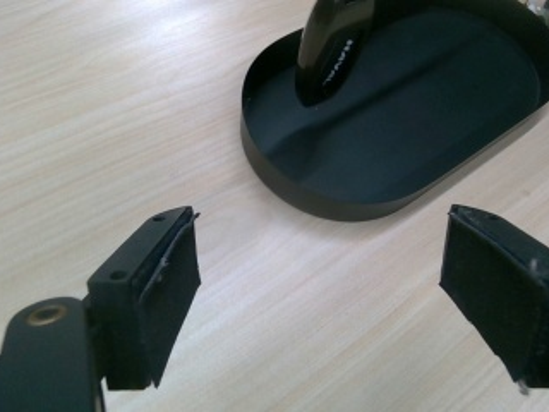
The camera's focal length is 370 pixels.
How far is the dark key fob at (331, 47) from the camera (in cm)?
21.7
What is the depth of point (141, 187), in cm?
24.5
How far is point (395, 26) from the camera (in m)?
0.34
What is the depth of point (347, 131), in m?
0.28
